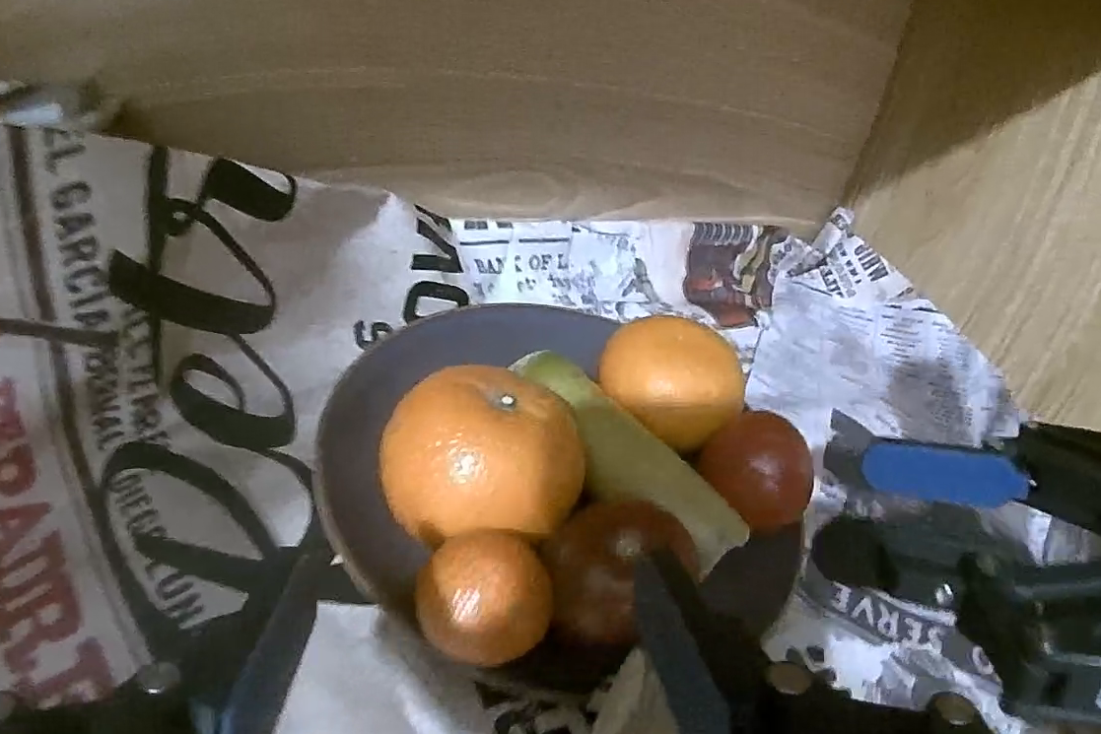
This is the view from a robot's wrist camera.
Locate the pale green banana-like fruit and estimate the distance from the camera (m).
x=635, y=457, 0.206 meters
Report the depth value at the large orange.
That's 0.174 meters.
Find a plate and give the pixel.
x=369, y=398
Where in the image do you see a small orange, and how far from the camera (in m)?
x=484, y=595, 0.148 meters
